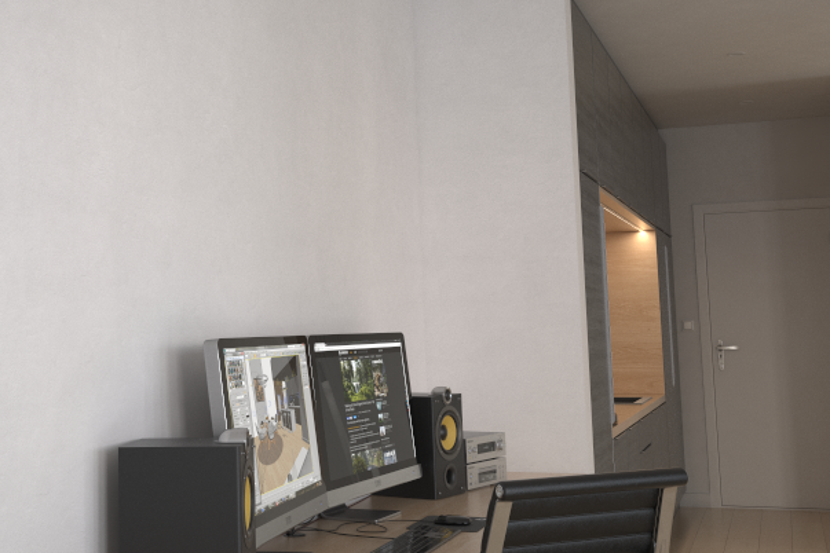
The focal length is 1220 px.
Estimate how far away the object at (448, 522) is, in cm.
342.3
